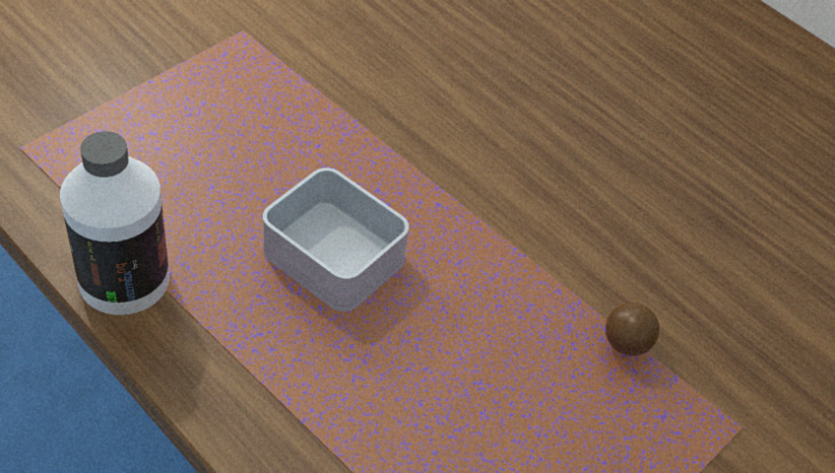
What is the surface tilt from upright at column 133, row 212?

36°

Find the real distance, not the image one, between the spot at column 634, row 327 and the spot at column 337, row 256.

234 millimeters

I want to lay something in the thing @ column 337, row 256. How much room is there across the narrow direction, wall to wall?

73 millimeters

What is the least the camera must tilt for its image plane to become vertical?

50°

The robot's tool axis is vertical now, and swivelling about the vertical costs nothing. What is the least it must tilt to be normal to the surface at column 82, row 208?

54°

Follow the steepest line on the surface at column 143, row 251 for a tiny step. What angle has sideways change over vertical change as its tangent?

0°

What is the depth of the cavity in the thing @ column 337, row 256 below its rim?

38 millimeters

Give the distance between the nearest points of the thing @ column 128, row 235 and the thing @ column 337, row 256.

73 millimeters

